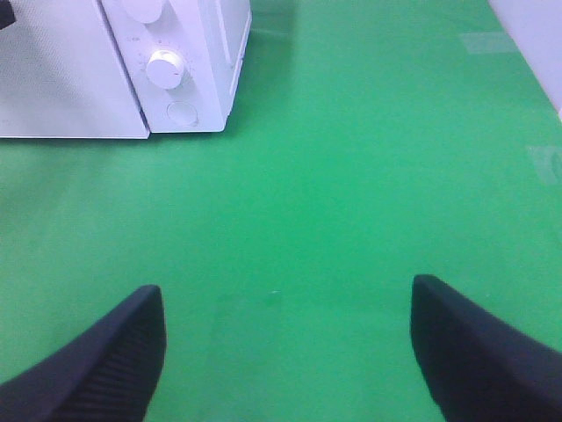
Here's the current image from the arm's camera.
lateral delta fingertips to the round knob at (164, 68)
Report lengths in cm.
Around 11.2 cm left.

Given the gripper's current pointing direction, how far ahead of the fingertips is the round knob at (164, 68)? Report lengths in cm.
About 36.7 cm, forward only.

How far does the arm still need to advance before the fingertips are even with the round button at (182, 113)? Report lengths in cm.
41.1 cm in the pointing direction.

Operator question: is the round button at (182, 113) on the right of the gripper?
No

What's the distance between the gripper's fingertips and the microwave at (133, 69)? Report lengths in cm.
My estimate: 41.7 cm.

